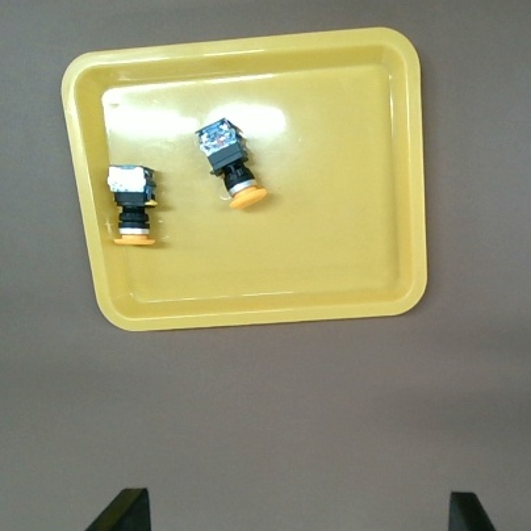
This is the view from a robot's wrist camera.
### Going by the picture from the wrist, should the gripper shift up or shift down to point at the yellow tray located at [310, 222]?
A: down
B: up
B

### How far forward along the tool axis does the yellow tray sit relative to the gripper's fingertips?
A: 26.7 cm
B: 37.4 cm
C: 19.0 cm
B

